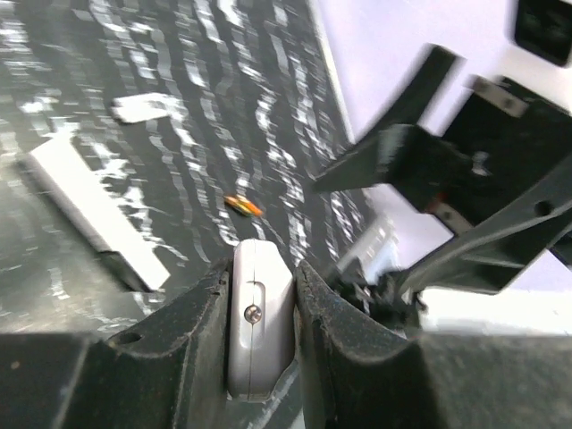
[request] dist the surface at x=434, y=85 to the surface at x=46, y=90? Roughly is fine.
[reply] 12 inches
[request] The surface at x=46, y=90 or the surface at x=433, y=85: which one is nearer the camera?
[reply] The surface at x=433, y=85
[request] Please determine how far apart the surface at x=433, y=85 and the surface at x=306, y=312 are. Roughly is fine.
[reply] 8 inches
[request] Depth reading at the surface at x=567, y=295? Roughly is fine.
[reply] 20 inches
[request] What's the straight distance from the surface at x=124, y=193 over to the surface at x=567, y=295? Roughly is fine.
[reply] 22 inches
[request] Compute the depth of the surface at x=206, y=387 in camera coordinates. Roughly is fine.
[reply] 3 inches
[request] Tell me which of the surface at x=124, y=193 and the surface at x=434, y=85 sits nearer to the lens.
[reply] The surface at x=434, y=85
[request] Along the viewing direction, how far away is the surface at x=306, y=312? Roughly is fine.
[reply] 4 inches
